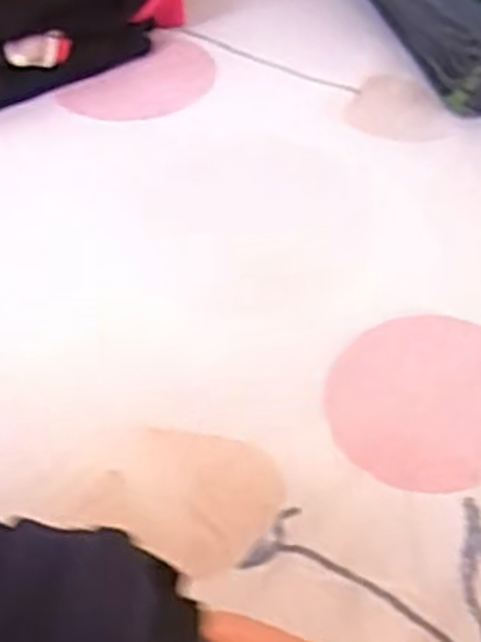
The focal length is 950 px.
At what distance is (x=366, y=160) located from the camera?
0.560m

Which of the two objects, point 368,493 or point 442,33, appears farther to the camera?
point 442,33

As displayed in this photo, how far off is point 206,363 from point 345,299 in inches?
3.27

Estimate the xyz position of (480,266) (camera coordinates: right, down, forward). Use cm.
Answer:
(12.6, -2.9, 50.1)

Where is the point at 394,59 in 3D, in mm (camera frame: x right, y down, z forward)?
(103, -175, 627)

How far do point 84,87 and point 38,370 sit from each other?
21.8 cm

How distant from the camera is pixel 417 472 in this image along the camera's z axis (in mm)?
429

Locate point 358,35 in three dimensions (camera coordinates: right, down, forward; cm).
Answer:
(8.0, -19.5, 63.6)

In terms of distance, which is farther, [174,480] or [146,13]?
[146,13]

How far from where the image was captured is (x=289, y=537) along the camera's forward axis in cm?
41.0

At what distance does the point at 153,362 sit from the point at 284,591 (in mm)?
127

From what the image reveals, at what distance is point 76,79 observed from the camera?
0.596 m

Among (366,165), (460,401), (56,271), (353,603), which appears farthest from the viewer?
(366,165)

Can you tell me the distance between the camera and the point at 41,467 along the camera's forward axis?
0.421 m

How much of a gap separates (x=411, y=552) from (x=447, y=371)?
9.7cm

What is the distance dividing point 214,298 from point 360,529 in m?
0.142

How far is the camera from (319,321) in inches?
19.01

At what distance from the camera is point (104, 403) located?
0.444 meters

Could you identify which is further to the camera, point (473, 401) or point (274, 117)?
point (274, 117)

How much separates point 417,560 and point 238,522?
76mm

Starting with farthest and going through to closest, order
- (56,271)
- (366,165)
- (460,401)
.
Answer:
(366,165)
(56,271)
(460,401)

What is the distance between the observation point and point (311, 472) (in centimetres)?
42.7

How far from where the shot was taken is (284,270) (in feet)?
1.657
